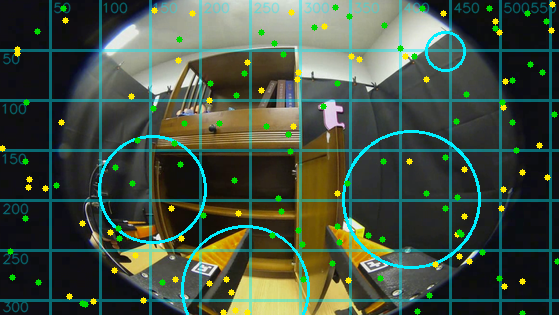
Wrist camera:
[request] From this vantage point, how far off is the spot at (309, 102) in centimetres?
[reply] 108.6 centimeters.
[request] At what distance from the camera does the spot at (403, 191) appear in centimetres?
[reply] 74.3 centimeters.
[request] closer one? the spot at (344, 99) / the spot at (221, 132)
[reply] The spot at (221, 132).
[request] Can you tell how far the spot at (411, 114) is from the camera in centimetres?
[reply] 71.7 centimeters.
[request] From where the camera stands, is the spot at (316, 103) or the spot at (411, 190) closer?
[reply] The spot at (411, 190).
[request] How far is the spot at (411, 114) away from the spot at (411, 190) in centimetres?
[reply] 57.6 centimeters.
